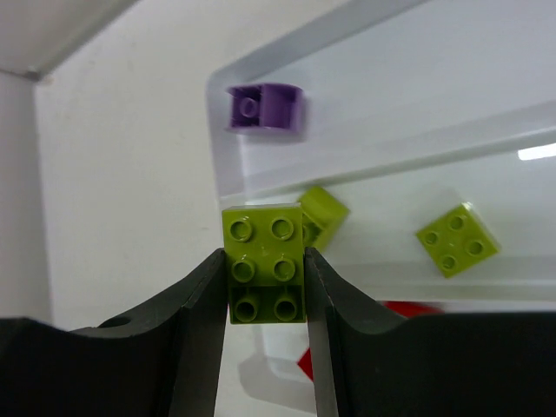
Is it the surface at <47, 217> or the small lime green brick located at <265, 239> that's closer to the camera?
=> the small lime green brick located at <265, 239>
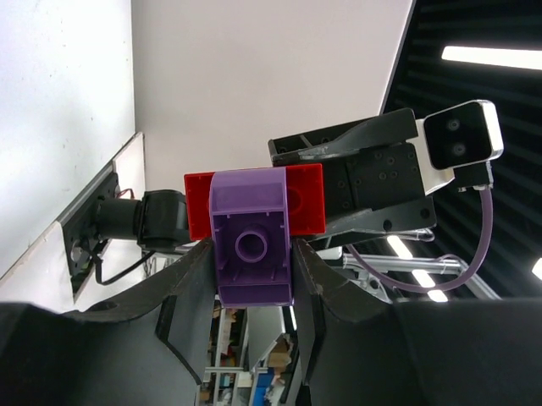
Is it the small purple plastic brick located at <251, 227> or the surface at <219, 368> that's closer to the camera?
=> the small purple plastic brick located at <251, 227>
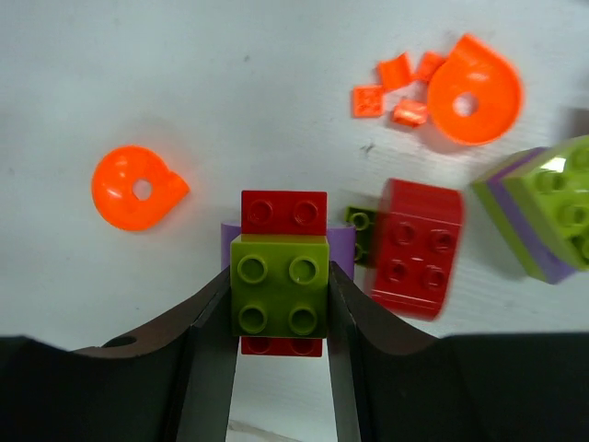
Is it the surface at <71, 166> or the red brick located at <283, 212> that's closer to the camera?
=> the red brick located at <283, 212>
